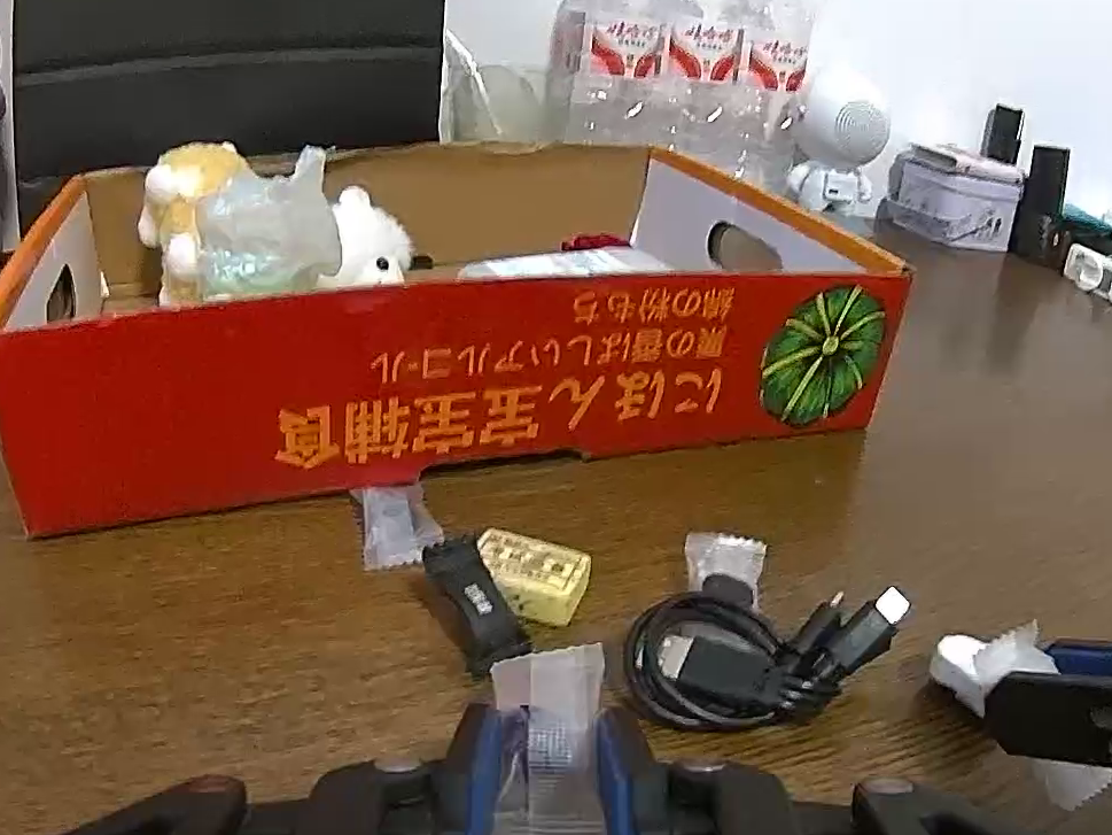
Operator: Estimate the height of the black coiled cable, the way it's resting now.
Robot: 0.017 m
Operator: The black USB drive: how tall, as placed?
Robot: 0.017 m
